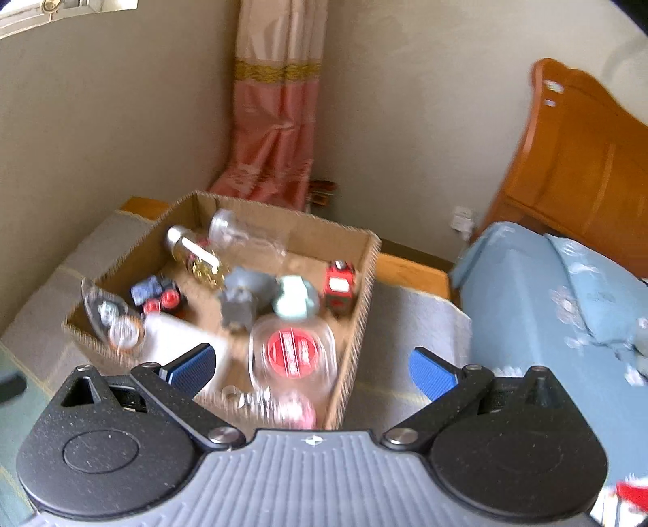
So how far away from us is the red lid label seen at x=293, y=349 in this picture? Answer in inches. 9.8 in.
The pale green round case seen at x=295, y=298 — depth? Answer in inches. 12.1 in.
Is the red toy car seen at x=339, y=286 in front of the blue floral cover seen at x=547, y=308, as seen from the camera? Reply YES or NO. YES.
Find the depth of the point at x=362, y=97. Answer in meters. 0.902 m.
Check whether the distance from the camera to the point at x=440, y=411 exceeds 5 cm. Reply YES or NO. YES.
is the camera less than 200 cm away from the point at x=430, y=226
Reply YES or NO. YES.
